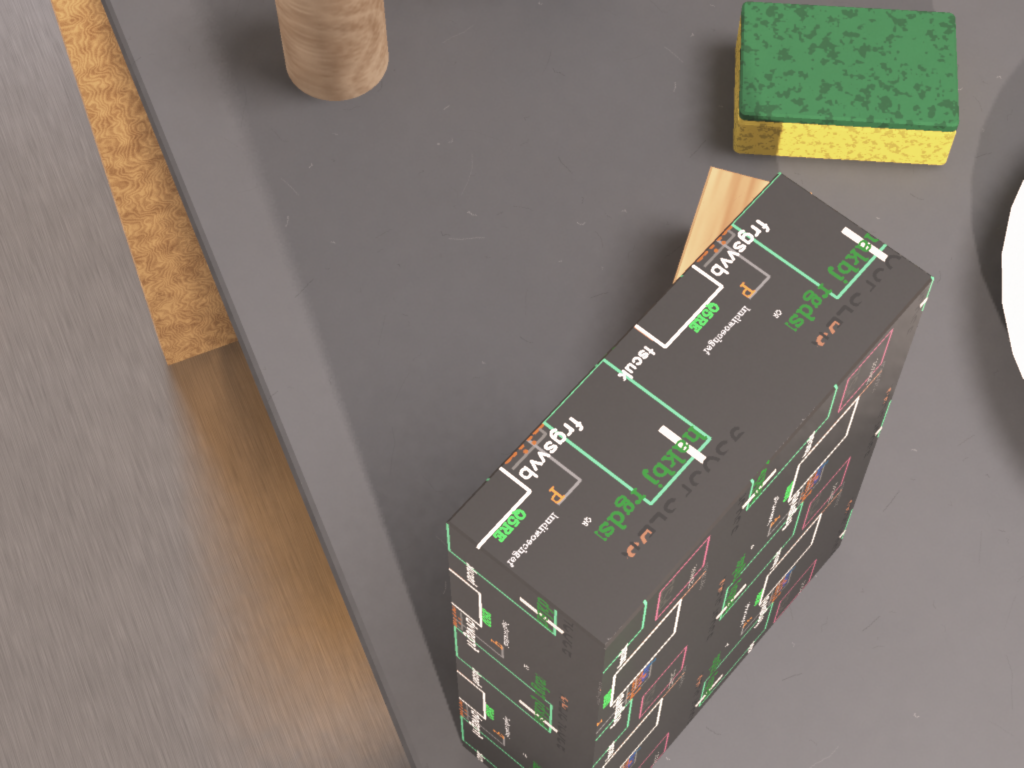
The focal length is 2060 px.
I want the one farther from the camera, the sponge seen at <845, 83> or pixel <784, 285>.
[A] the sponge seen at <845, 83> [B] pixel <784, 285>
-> [A]
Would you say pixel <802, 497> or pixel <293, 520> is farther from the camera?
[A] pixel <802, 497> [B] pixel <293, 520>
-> [B]
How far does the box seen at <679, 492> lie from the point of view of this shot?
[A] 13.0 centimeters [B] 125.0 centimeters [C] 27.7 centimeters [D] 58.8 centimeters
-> [D]
